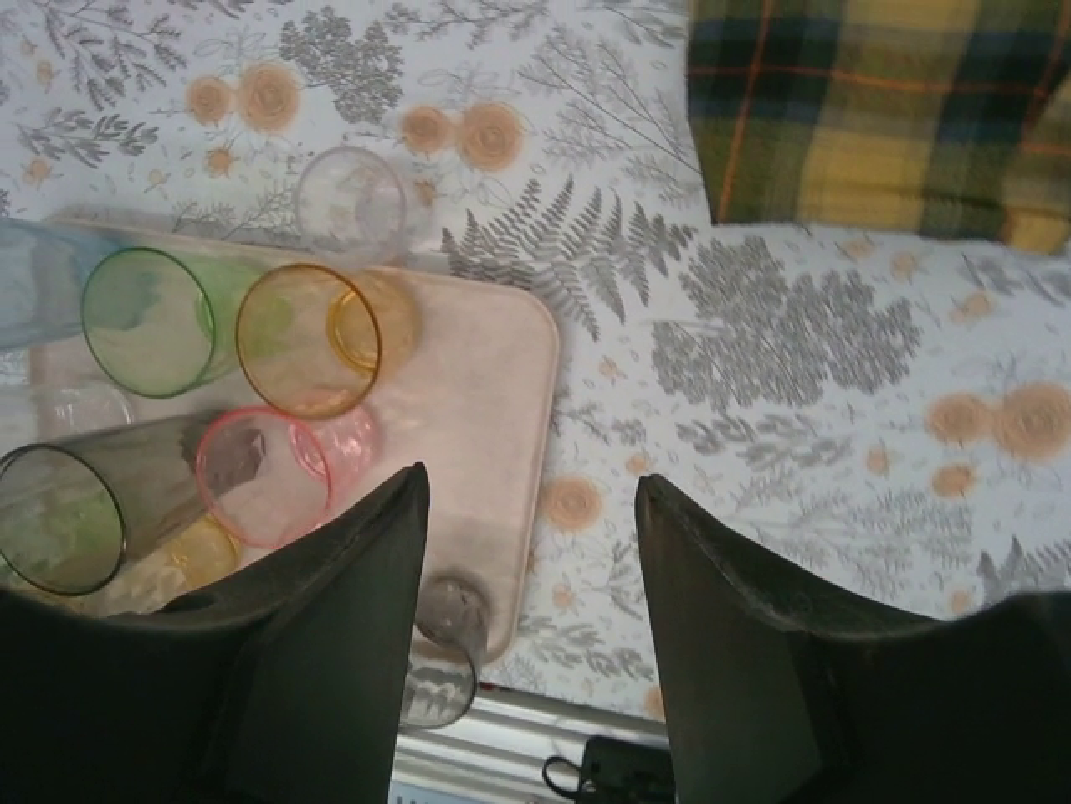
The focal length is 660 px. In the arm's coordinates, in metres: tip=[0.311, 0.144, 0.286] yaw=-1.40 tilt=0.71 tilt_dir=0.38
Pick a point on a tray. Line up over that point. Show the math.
Tray: at (466, 409)
Spot straight below the gripper: (612, 354)
Error right in the image ≈ -0.095 m
Error up in the image ≈ -0.037 m
Image right, in the arm's axes = (cos(yaw), sin(yaw)) = (cos(-1.40), sin(-1.40)) = (0.170, -0.985)
Image up, in the arm's axes = (-sin(yaw), cos(yaw)) = (0.985, 0.170)
Move = error right × image right + error up × image up = -0.095 × (0.170, -0.985) + (-0.037) × (0.985, 0.170) = (-0.053, 0.087) m
Target = tip + move = (0.311, 0.144) + (-0.053, 0.087) = (0.258, 0.231) m
Length of the move = √((-0.053)² + 0.087²) = 0.102 m
Already lined up (within 0.02 m)? 0.102 ≥ 0.02, so no
